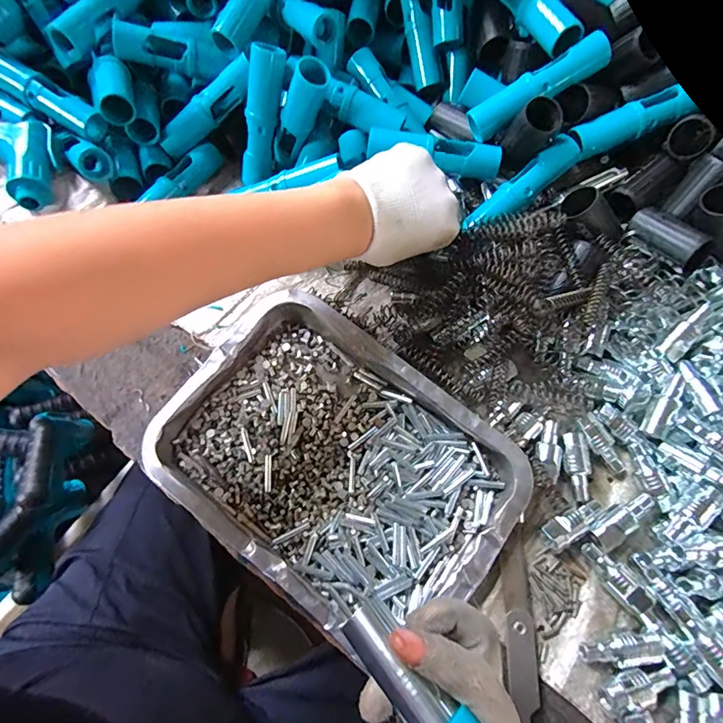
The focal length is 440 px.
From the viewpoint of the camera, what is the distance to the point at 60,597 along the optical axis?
479 millimetres

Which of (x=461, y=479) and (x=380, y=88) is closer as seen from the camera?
(x=461, y=479)

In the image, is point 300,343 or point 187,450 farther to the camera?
point 300,343

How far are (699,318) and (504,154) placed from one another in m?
0.214

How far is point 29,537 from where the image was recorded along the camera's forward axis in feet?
1.784

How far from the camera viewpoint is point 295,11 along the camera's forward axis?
41.9 centimetres

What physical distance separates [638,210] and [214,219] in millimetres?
366

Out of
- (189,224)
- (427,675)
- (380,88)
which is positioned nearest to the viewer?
(427,675)

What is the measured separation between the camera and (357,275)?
16.49 inches

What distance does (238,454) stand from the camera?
343 millimetres

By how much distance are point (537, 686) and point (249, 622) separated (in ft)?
2.182

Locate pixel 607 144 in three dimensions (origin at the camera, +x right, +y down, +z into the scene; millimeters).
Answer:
(223, -196, 396)

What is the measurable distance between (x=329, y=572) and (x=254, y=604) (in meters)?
0.630

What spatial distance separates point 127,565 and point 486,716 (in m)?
0.434

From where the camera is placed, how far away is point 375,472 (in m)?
0.332

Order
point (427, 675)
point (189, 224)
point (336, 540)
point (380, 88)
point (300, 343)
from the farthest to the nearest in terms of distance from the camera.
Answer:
point (380, 88) > point (300, 343) > point (336, 540) > point (189, 224) > point (427, 675)

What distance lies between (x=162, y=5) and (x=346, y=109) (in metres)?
0.235

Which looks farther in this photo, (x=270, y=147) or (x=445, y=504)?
(x=270, y=147)

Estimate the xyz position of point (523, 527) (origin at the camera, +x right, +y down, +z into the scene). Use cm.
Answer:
(12.3, 12.6, 33.2)

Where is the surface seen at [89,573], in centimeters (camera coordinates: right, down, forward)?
(-29.9, 23.2, 48.0)

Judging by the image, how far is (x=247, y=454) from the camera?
0.343 metres

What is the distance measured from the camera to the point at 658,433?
346 mm

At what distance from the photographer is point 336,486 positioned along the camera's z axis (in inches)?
12.96
